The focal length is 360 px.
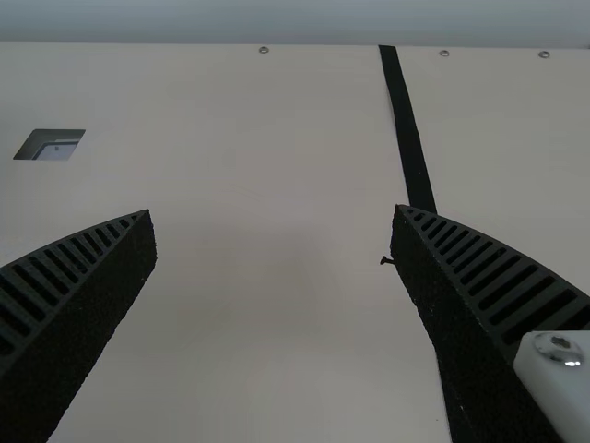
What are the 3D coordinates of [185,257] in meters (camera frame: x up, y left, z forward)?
(-0.032, 0.095, 0.312)

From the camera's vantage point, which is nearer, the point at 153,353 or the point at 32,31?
the point at 153,353

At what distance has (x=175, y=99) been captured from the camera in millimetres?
449

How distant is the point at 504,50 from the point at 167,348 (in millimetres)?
576

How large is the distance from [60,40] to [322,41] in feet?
1.379

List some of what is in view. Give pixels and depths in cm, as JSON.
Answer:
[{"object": "flat black strip", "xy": [406, 125], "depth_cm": 41.5}]

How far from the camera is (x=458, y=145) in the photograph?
0.394 m

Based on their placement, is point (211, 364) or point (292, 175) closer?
point (211, 364)

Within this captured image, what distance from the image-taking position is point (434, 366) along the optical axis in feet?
0.844

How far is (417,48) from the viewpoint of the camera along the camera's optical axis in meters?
0.516

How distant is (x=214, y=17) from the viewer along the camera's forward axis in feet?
1.793

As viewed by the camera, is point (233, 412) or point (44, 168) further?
point (44, 168)

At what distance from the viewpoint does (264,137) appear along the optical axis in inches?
15.89

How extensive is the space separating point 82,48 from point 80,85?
0.335ft

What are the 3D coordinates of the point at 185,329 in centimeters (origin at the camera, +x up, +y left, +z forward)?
(-8.3, 8.3, 27.4)

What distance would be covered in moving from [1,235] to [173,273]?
0.172 metres

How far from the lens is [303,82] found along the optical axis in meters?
0.466

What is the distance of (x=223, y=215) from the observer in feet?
1.113
